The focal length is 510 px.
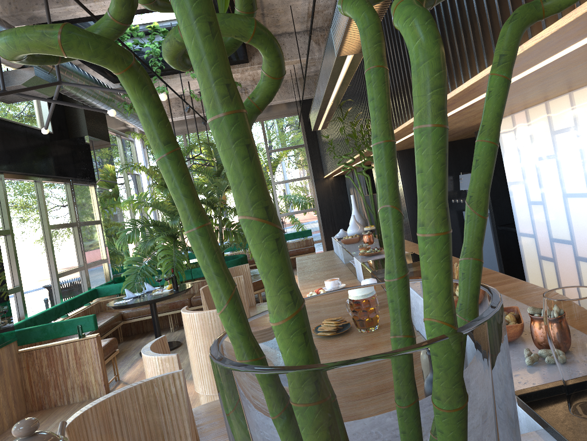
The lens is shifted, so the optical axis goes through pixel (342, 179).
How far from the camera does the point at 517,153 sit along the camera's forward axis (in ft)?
14.3

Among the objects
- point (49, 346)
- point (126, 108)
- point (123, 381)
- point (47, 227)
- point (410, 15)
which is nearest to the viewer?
point (410, 15)

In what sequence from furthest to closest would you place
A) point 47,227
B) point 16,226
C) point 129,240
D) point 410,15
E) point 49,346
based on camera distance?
point 129,240, point 47,227, point 16,226, point 49,346, point 410,15

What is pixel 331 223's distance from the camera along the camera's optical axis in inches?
497

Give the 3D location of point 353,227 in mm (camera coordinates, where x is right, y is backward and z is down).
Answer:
(103, -4355, 405)

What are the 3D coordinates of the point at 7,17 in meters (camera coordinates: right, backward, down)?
(-3.36, -5.12, -1.63)

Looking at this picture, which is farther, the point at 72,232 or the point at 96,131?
the point at 96,131

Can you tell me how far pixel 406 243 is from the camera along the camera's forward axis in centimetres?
483

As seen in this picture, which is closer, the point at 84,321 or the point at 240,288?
the point at 240,288

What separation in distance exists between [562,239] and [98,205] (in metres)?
7.10

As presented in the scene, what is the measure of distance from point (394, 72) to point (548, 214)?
1.65 metres

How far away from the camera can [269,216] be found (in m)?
0.27

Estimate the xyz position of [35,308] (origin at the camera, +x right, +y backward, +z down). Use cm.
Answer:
(-395, -655, 165)

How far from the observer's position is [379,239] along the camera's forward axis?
4.46 metres

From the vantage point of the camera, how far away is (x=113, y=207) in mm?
8804

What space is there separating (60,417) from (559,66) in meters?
5.30

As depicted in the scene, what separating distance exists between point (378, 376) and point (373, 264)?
2.59 m

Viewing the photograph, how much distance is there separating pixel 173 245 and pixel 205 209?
3.12 feet

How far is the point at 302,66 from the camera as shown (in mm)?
11083

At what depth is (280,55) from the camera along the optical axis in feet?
1.45

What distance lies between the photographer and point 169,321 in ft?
25.5

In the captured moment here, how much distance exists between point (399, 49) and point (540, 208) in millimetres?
1748

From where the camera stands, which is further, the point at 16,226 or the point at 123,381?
the point at 16,226
